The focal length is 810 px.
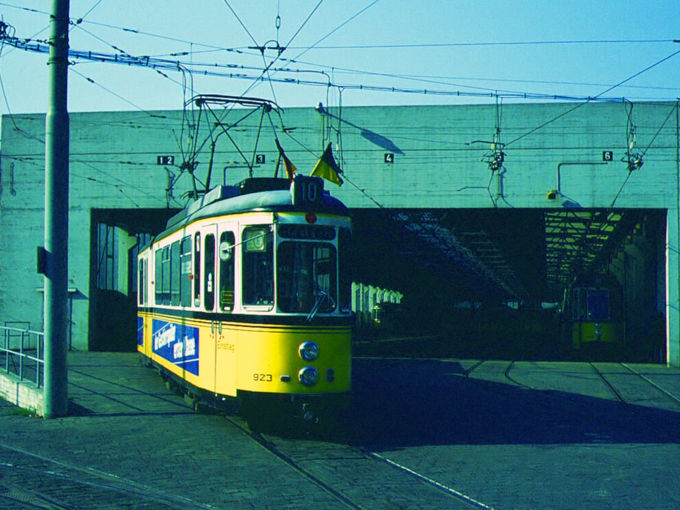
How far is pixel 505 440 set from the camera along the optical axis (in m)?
10.4

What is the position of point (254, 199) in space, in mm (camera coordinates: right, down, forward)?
(-1053, -682, 10006)

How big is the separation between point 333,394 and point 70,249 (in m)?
19.0

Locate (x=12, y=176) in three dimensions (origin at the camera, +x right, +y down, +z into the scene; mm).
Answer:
(-10631, -2559, 26759)

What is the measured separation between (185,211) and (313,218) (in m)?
3.90

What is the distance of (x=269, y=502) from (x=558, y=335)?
130ft

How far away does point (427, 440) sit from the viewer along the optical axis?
33.8 ft

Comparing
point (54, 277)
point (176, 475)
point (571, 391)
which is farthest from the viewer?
point (571, 391)

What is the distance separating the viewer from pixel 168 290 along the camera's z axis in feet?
44.8

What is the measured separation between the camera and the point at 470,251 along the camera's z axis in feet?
130

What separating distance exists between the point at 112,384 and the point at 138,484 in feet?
30.0

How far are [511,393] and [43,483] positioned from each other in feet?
33.7

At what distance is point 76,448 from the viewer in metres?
9.37

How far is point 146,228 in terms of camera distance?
108 feet

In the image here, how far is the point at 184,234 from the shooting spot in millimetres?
12258

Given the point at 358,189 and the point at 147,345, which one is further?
the point at 358,189

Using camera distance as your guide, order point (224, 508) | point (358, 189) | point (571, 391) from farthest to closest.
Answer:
point (358, 189), point (571, 391), point (224, 508)

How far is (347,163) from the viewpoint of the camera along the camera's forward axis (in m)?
24.8

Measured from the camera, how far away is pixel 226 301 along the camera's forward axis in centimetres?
1025

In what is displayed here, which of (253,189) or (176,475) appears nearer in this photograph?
(176,475)

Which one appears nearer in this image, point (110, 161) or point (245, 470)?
point (245, 470)

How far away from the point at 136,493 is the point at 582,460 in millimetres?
4829

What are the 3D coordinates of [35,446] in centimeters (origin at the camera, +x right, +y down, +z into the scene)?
(-353, 222, 951)
